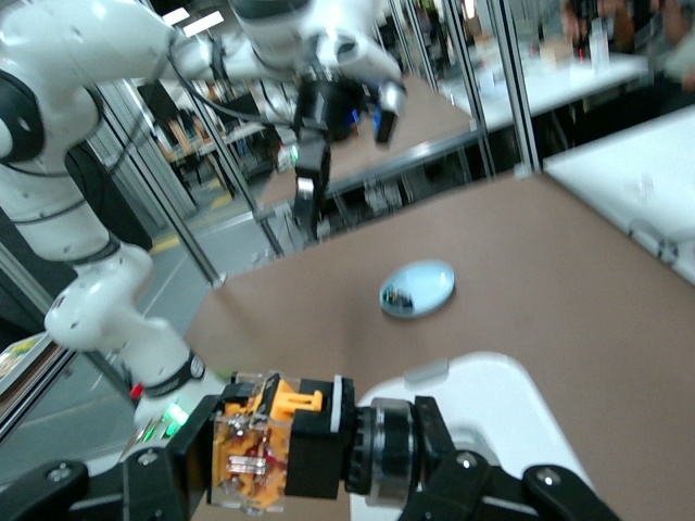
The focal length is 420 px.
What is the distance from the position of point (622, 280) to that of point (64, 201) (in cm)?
96.9

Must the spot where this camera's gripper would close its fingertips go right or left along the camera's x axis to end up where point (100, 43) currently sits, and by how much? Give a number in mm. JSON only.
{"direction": "left", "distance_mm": 303}

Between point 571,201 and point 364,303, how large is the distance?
59.3 cm

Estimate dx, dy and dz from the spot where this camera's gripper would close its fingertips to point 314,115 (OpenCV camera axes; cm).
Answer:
(-2.8, -21.8, 29.0)

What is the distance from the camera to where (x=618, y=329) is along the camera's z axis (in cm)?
70.0

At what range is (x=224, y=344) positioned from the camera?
1.132m

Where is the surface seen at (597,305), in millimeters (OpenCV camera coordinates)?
(450, 79, 759)

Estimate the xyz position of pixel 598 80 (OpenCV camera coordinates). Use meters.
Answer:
(1.160, -0.847, 1.941)

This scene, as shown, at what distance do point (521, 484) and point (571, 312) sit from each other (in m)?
0.761

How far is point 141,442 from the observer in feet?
2.616

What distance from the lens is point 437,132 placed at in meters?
2.015

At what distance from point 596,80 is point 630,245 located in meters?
1.485

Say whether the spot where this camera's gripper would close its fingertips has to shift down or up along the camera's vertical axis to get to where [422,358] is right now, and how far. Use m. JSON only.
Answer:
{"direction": "down", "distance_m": 0.127}

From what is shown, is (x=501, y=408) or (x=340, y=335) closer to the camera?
(x=501, y=408)

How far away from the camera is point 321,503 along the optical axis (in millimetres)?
616

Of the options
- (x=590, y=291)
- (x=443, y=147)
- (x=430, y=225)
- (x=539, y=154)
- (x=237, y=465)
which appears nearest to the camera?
(x=237, y=465)

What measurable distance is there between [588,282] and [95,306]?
0.900 metres

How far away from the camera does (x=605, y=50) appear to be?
2080 mm

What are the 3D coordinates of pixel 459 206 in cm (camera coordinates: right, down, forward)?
(33.4, -16.9, 128.0)

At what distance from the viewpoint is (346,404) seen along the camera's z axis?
136 mm

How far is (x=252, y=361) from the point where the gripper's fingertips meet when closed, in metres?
0.901

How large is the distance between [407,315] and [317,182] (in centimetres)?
53.5

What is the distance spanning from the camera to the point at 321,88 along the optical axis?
449 millimetres

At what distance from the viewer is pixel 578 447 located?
56.5cm

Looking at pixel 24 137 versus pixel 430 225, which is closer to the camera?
pixel 24 137

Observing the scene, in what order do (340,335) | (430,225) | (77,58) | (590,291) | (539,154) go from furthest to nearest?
(539,154) → (430,225) → (340,335) → (590,291) → (77,58)

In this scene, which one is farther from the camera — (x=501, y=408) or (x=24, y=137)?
(x=24, y=137)
